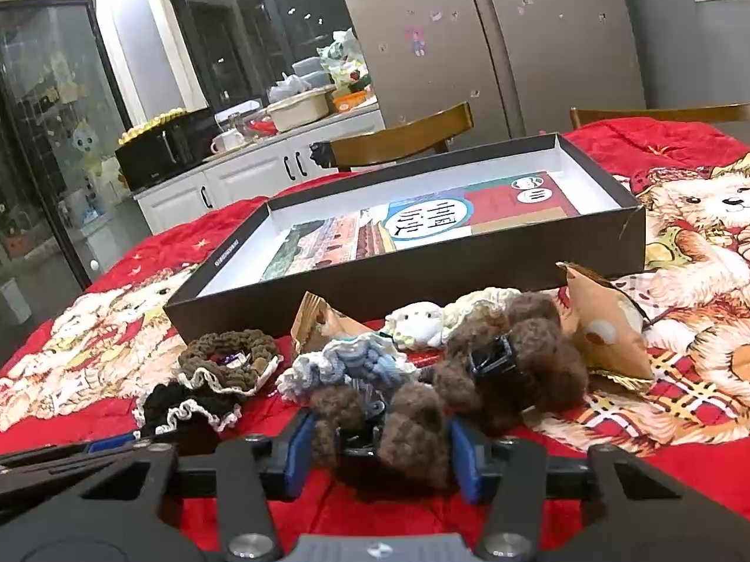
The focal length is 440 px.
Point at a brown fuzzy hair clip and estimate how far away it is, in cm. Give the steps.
Location: (475, 381)
Opposite edges: (484, 317), (523, 411)
Size in pixels = sqrt((523 - 484)^2 + (411 - 317)^2) = 102 px
Real size: about 3.9 cm
Depth = focal length * real size / size in pixels = 440 * 3.9 / 102 = 16.8 cm
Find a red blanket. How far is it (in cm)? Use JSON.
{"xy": [746, 413], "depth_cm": 12.3}
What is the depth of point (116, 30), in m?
1.81
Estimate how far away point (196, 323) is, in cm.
29.4
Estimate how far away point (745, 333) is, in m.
0.16
